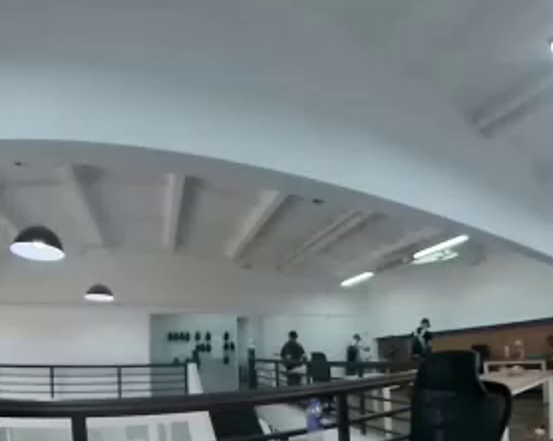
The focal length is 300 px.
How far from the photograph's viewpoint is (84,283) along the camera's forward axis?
573.1cm

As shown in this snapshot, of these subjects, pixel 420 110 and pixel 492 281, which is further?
pixel 492 281

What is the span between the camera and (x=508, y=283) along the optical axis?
4383 millimetres

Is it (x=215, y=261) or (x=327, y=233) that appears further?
(x=215, y=261)

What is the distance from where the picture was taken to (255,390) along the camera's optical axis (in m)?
1.263

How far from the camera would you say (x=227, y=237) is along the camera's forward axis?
6479 mm

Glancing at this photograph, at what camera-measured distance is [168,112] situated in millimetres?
1645

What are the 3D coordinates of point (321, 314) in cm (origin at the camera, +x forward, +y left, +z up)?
(654.2, -101.4, -213.7)

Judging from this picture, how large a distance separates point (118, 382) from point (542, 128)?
8.220 meters

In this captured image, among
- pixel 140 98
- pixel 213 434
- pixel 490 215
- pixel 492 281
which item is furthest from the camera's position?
pixel 492 281

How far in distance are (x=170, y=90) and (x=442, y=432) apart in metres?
2.184

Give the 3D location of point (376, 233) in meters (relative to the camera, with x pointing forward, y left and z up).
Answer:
(5.763, -1.972, -0.208)

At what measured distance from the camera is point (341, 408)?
135.4cm

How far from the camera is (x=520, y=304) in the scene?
4071 mm

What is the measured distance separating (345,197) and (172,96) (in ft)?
3.985

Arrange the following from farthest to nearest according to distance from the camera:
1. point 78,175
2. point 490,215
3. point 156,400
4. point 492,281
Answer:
point 492,281
point 78,175
point 490,215
point 156,400

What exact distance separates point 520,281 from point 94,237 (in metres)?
8.001

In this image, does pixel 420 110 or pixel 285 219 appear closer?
pixel 420 110

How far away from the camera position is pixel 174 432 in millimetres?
4318

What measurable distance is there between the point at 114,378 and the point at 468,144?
7145 mm

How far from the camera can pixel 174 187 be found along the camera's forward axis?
4644 millimetres

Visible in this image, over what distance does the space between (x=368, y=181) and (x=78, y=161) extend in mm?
1730

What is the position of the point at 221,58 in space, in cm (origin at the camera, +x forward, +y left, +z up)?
(195.2, 36.1, 106.4)
